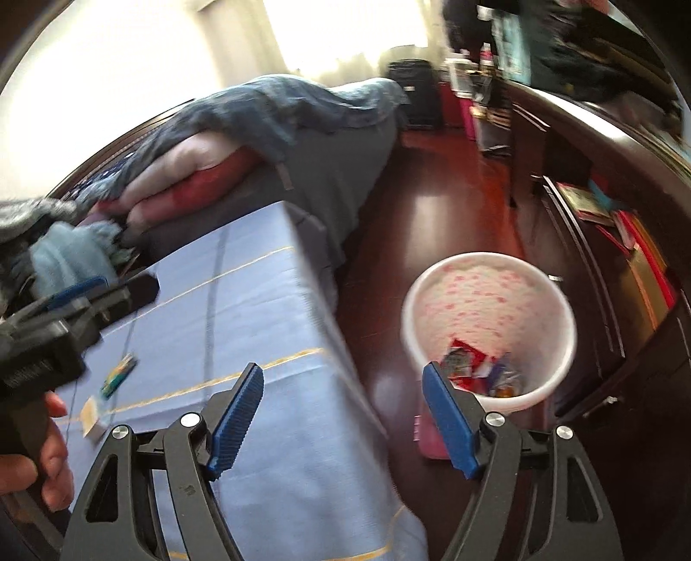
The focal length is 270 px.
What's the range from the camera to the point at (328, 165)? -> about 28.8 in
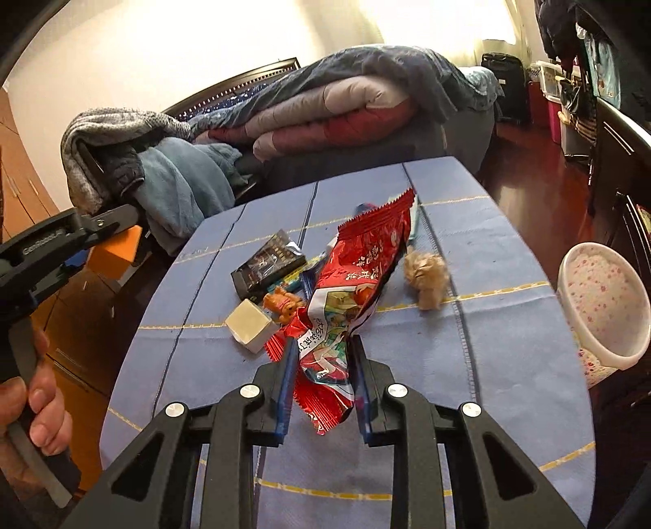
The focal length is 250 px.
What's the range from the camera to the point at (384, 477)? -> about 4.9 in
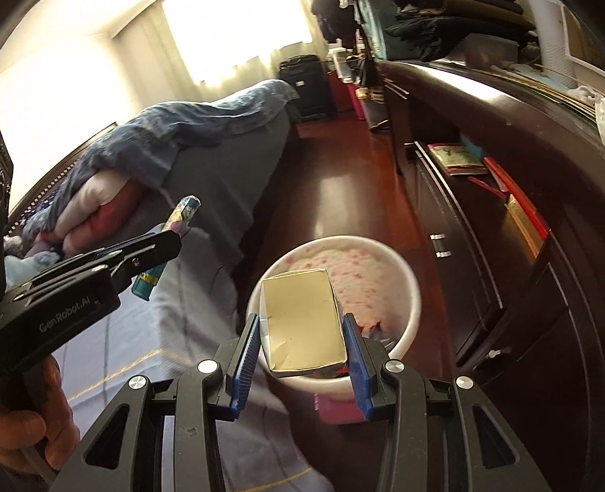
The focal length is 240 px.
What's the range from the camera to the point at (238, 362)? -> about 3.1 in
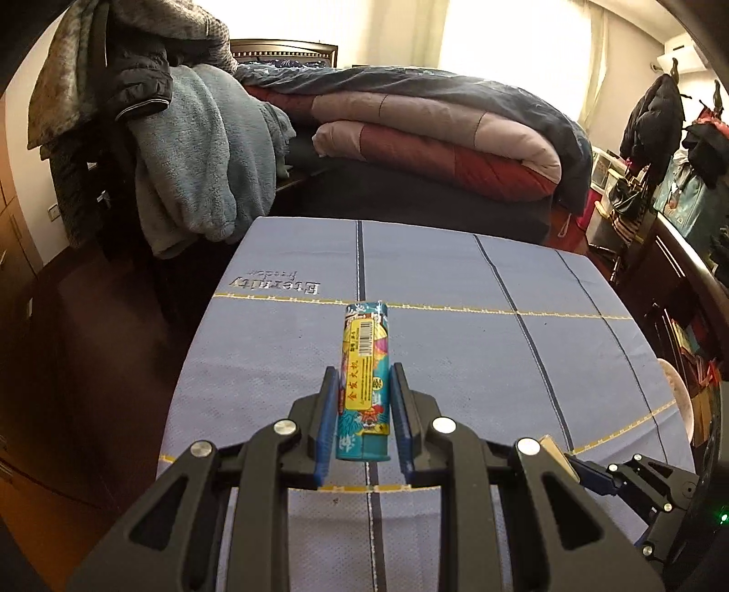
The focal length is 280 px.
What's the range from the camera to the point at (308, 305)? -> about 9.7 in
